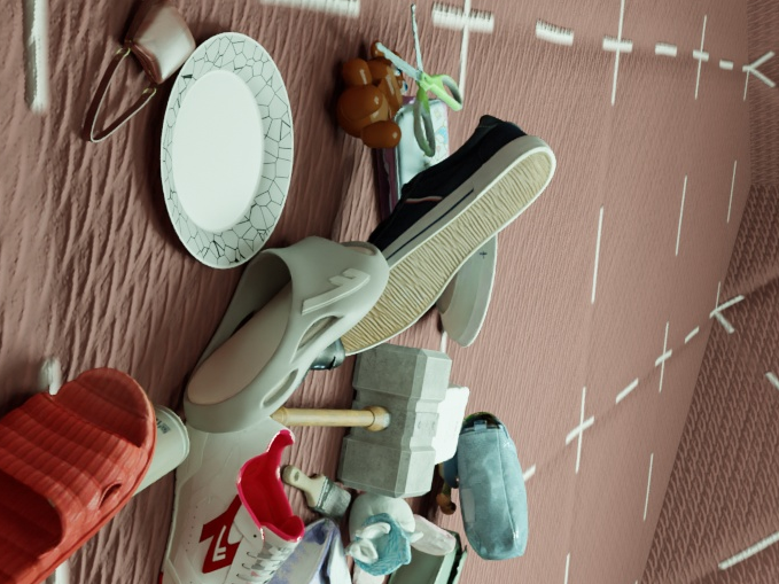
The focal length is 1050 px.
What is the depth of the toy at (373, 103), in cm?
104.1
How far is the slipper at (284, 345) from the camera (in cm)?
91.3
